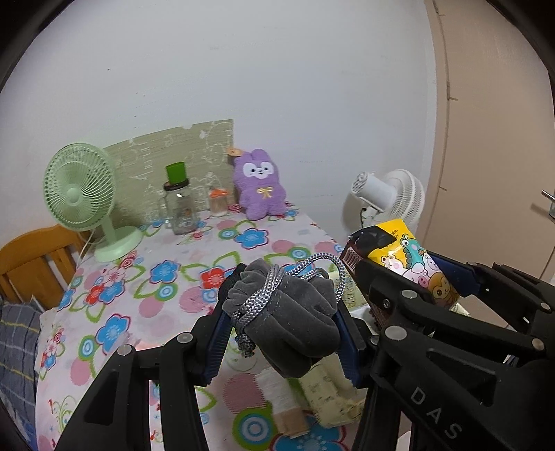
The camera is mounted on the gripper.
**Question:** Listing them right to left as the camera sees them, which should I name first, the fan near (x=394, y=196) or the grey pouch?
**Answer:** The fan

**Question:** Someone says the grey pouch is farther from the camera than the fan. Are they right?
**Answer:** No

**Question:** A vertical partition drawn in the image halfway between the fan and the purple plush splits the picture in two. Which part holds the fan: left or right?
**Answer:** Right

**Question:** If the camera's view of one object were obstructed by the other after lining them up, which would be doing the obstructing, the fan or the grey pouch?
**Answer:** The grey pouch

